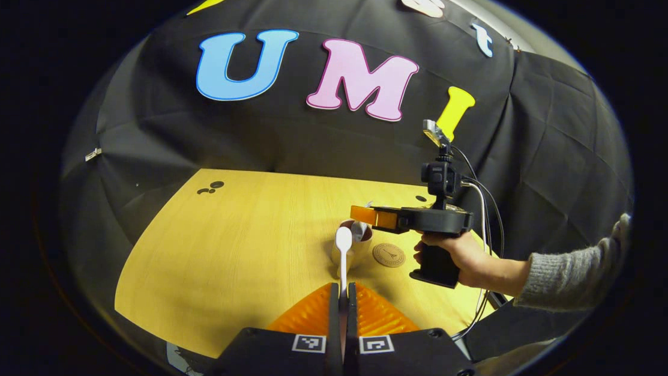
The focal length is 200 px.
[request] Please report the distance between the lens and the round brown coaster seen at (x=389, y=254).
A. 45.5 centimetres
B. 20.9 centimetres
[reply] A.
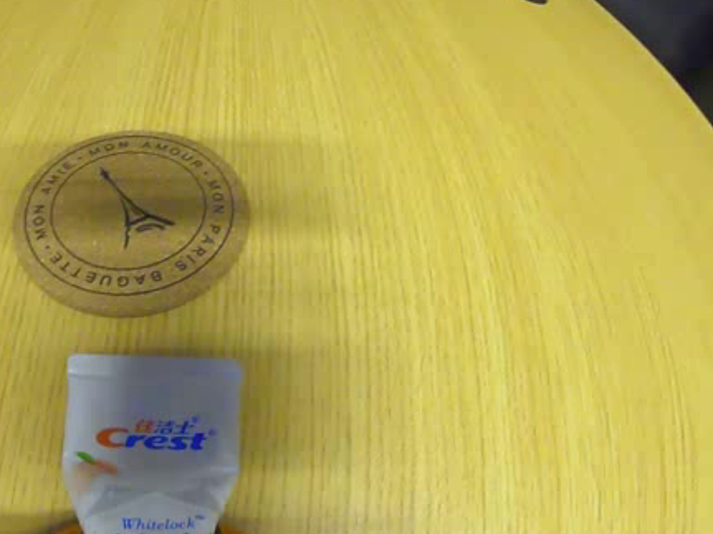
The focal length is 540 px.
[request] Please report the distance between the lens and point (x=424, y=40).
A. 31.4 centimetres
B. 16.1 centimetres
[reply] A.
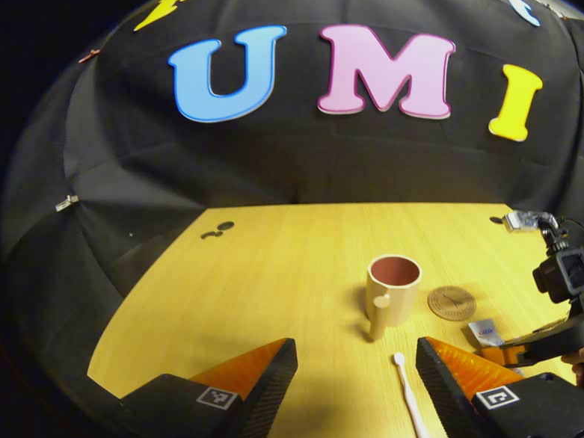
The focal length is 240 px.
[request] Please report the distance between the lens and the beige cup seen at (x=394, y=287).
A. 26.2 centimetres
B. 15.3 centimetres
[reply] A.
